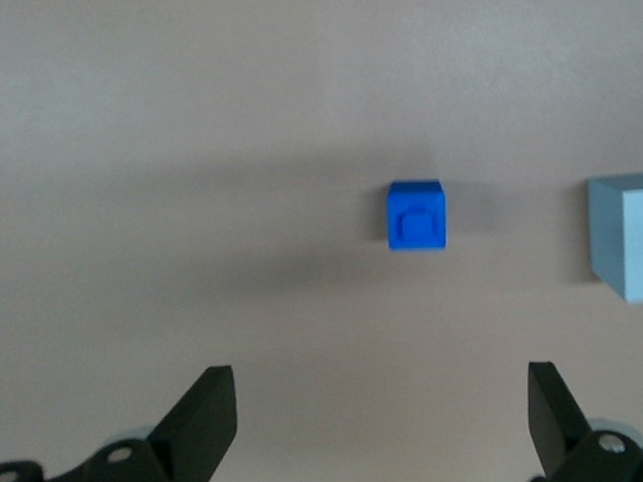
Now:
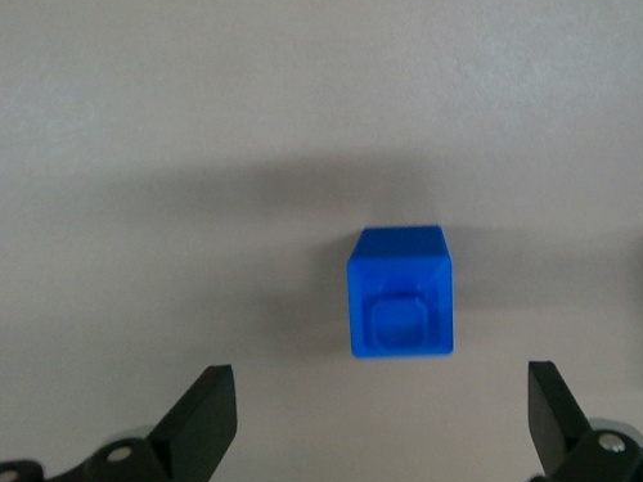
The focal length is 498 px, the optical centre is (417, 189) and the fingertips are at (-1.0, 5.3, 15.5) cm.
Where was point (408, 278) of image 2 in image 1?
[421, 204]
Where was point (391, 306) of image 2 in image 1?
[412, 218]
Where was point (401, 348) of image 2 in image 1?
[418, 243]
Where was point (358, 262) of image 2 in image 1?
[392, 195]
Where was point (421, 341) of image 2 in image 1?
[428, 239]
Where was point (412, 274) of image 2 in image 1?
[423, 202]
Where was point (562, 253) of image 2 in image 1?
[514, 199]
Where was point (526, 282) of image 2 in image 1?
[492, 216]
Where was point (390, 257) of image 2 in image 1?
[411, 192]
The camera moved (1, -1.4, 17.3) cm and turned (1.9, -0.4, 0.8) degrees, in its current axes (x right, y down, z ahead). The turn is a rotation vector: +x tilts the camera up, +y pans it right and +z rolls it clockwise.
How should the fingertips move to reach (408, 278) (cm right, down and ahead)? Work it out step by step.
In image 1: (421, 204)
Lens distortion: small
Without the rotation = (421, 204) rotated by (-1.9, 0.4, -0.8) degrees = (425, 220)
Shift in y = 220 − 278 = -58 px
Pixels from centre = 220 − 189 = 31 px
Depth = (focal length × move down − pixels from centre × move ahead) ÷ shift = (498 × (-1.4) − 31 × 17.3) ÷ (-58) = (-697.2 − 536.3) ÷ (-58) = -1233.5 ÷ (-58) = 21.3 cm
Right of the camera = (x − centre x) × depth ÷ focal length = (408 − 417) × 21.3 ÷ 498 = -0.4 cm
Down from the camera = (y − centre y) × depth ÷ focal length = (278 − 189) × 21.3 ÷ 498 = 3.8 cm
Offset = (right, down, depth) − fingertips = (-0.4, 3.8, 21.3) − (-1.0, 5.3, 15.5) = (0.6, -1.5, 5.8) cm
Is that point where the fingertips would close? no
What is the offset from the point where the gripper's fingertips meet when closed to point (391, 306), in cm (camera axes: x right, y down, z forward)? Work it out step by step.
In image 1: (412, 218)
Lens distortion: small
Without the rotation = (412, 218) rotated by (-1.9, 0.4, -0.8) degrees = (416, 235)
Shift in y = 235 − 306 = -71 px
Pixels from centre = 235 − 189 = 46 px
Depth = (focal length × move down − pixels from centre × move ahead) ÷ shift = (498 × (-1.4) − 46 × 17.3) ÷ (-71) = (-697.2 − 795.8) ÷ (-71) = -1493 ÷ (-71) = 21.0 cm
Right of the camera = (x − centre x) × depth ÷ focal length = (391 − 417) × 21.0 ÷ 498 = -1.1 cm
Down from the camera = (y − centre y) × depth ÷ focal length = (306 − 189) × 21.0 ÷ 498 = 4.9 cm
Offset = (right, down, depth) − fingertips = (-1.1, 4.9, 21.0) − (-1.0, 5.3, 15.5) = (-0.1, -0.4, 5.5) cm
Is that point where the fingertips would close? no
